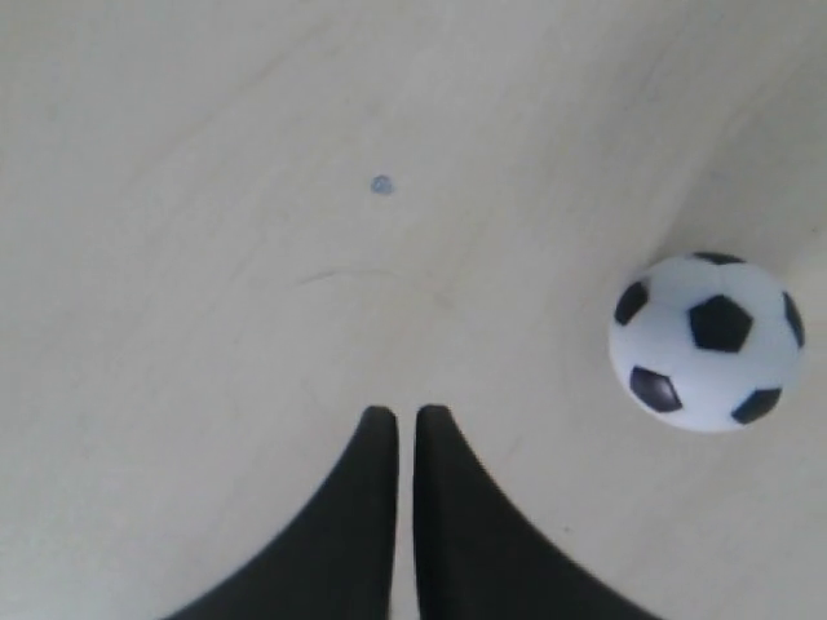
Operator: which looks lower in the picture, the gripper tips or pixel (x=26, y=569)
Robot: pixel (x=26, y=569)
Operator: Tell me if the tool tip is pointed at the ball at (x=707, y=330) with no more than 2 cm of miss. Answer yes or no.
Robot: no
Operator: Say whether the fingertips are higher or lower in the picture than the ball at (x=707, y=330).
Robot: lower
